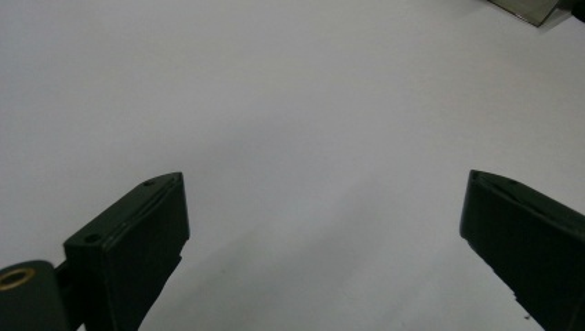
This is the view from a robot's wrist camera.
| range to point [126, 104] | 18.4 cm |
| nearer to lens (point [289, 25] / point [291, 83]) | point [291, 83] |
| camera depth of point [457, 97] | 20.4 cm |
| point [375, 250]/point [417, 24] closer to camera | point [375, 250] |
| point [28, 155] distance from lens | 15.6 cm |
